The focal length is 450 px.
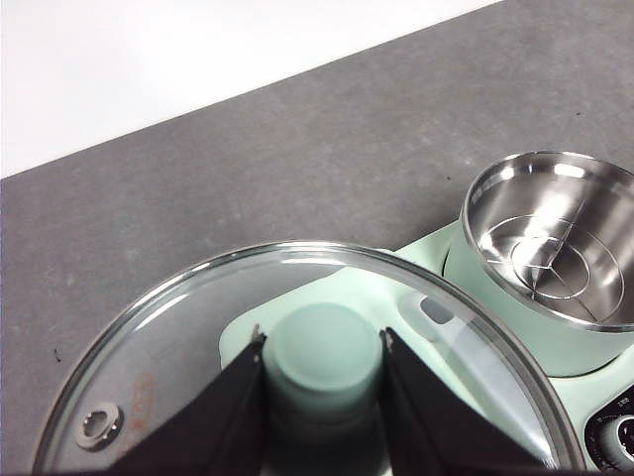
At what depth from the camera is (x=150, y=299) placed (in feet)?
0.55

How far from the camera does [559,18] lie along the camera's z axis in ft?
2.47

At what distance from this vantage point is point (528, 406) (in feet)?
0.52

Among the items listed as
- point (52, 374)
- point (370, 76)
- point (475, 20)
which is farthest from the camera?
point (475, 20)

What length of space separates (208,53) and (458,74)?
0.36 meters

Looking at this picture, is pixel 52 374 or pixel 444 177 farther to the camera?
pixel 444 177

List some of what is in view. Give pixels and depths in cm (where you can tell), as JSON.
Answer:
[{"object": "glass lid", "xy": [150, 347]}, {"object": "small steamer", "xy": [550, 258], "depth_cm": 38.8}]

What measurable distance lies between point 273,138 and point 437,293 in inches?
17.92

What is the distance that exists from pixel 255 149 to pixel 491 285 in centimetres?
37.8

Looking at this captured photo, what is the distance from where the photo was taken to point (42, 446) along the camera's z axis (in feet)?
0.43

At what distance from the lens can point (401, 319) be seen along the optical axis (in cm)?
18.5

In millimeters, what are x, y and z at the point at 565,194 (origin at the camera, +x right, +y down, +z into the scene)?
(198, -36, 373)

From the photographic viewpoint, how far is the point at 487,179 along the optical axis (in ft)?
1.14

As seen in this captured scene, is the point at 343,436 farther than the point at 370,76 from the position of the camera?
No

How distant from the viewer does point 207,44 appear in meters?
0.58

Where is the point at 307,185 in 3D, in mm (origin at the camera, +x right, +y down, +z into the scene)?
(-20, -64, 544)

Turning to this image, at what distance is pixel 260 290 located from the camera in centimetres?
18.0

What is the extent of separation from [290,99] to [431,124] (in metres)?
0.20
